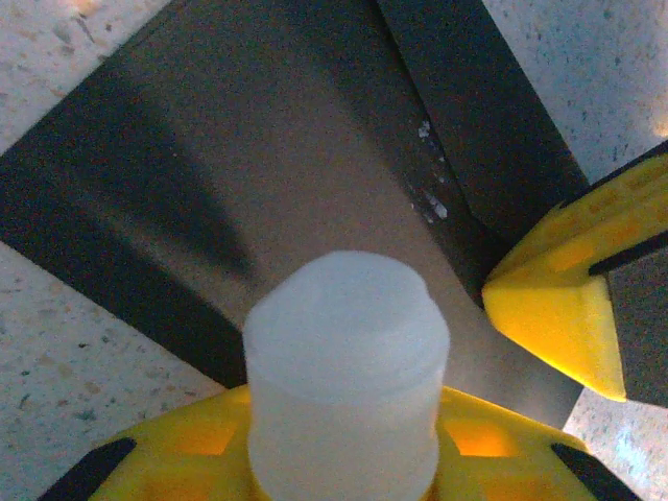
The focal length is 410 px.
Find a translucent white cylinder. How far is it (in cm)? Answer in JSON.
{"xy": [347, 343], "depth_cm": 4.1}
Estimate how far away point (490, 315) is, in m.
0.12
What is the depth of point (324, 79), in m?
0.10
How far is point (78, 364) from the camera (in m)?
0.07
